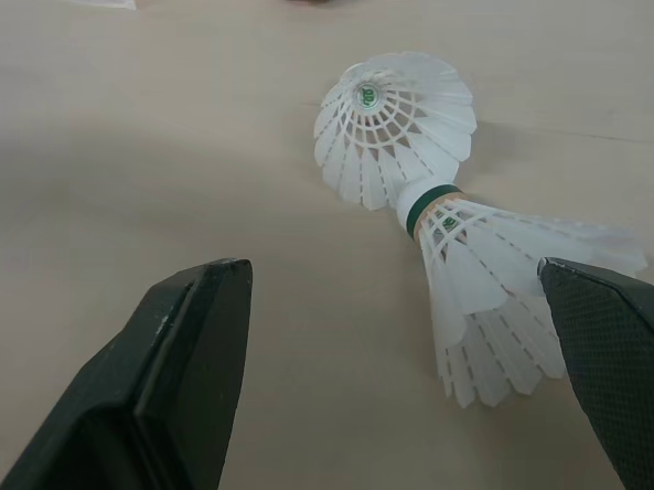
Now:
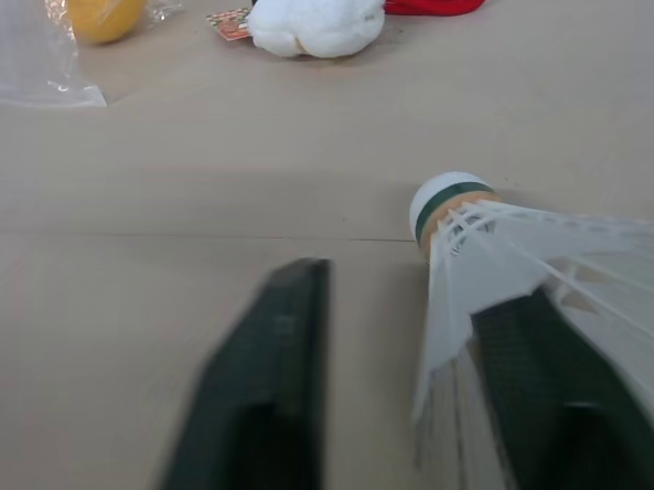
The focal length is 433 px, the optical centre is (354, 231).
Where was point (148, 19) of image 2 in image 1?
out of view
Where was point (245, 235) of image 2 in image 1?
[236, 96]
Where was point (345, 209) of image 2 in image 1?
[301, 90]
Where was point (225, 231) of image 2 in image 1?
[223, 93]
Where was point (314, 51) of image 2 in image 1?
out of view
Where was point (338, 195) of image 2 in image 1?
[297, 83]
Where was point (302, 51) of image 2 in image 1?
out of view
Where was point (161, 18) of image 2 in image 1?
out of view
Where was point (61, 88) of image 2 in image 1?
out of view
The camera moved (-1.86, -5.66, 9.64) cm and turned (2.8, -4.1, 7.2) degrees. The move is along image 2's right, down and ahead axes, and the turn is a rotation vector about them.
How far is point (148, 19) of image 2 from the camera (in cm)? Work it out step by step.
Match in image 1: out of view, so can't triangulate
Depth ≈ 28.9 cm
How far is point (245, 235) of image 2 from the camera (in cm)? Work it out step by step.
Match in image 1: (236, 96)
Lens distortion: small
Without the rotation = (236, 96) rotated by (-2.8, 4.1, -7.2) degrees = (256, 134)
Parallax in y = 134 - 235 = -101 px
Pixels from centre = 134 - 231 = -97 px
Depth = (focal length · move down - pixels from centre · move ahead) / parallax = (433 · (-5.66) - (-97) · 9.64) / (-101) = (-2450.78 - (-935.08)) / (-101) = -1515.7 / (-101) = 15.0 cm
